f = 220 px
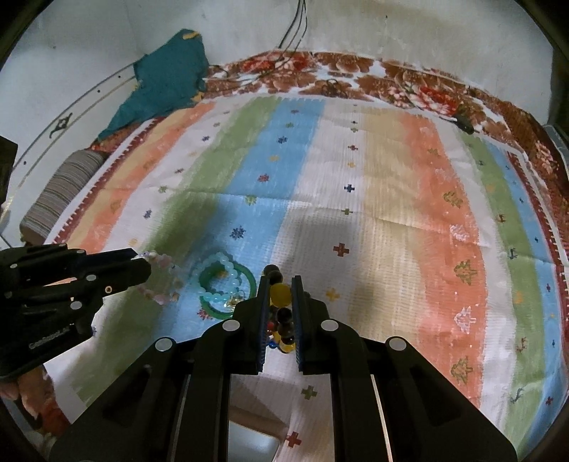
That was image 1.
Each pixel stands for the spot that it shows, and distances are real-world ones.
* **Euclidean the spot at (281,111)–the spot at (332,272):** 43 centimetres
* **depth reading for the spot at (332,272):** 25 centimetres
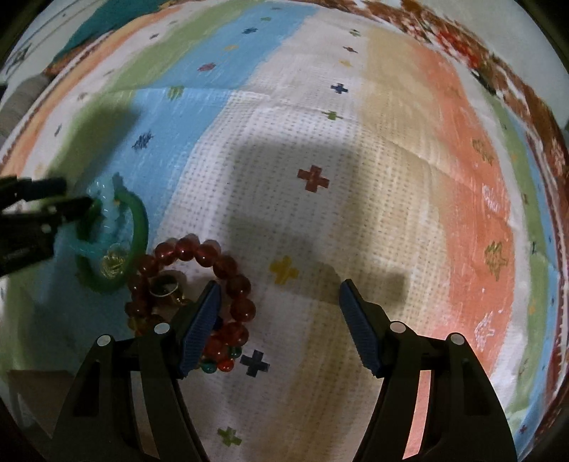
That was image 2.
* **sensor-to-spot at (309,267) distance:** 12 centimetres
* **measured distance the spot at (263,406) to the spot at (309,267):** 9 centimetres
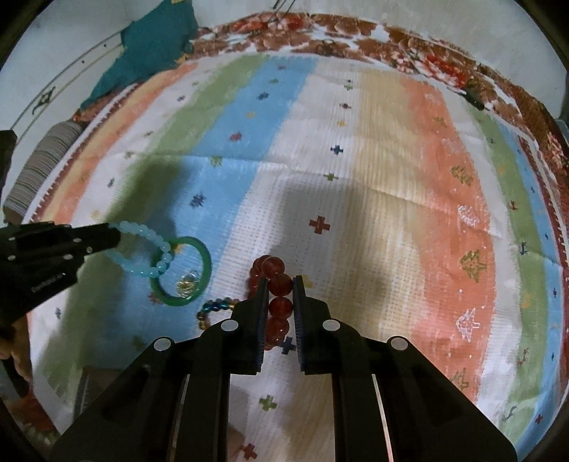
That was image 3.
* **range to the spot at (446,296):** 17 centimetres
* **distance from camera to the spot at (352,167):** 24 centimetres
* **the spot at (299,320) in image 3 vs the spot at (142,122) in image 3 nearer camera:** the spot at (299,320) in image 3
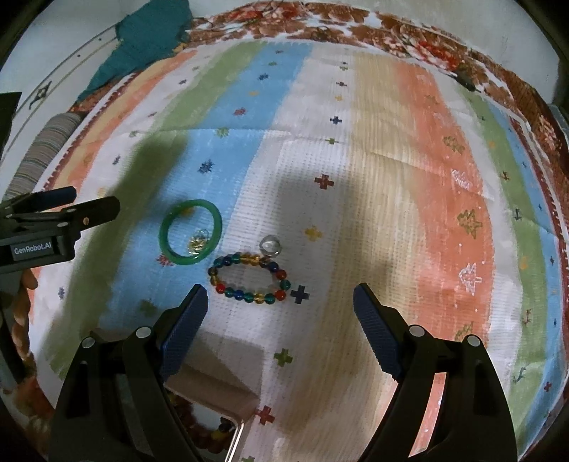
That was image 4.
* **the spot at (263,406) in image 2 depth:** 10 centimetres
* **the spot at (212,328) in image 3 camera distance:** 7 centimetres
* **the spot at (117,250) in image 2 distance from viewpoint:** 12 centimetres
